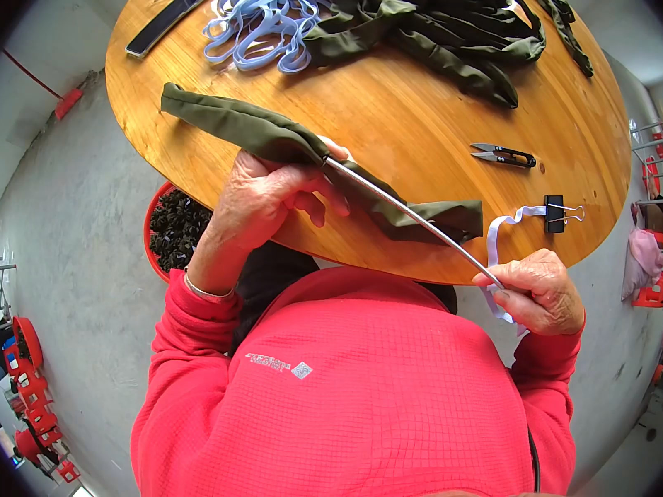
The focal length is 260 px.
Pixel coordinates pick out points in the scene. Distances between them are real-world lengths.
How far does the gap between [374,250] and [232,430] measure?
0.662 ft

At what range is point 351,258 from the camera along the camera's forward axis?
0.252 m

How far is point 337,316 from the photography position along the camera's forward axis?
0.730 feet

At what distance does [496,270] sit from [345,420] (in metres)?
0.163

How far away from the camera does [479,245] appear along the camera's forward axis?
0.836ft

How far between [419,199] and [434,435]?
0.219 metres

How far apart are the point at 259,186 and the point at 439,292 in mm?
450

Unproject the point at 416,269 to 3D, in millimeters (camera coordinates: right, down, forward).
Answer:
(89, 22, 255)

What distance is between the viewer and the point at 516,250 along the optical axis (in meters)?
0.255

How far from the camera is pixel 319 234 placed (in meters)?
0.253

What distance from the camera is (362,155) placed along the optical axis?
9.84 inches

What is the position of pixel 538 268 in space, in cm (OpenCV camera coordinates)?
(16.3, 1.6, 15.1)

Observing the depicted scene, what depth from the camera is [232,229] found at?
179 millimetres

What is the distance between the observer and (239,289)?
1.478 ft

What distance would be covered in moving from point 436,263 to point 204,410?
0.825ft

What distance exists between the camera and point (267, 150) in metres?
0.180

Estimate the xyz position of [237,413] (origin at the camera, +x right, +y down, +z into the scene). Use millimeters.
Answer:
(-59, 102, 126)

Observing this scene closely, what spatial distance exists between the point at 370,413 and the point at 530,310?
0.488ft
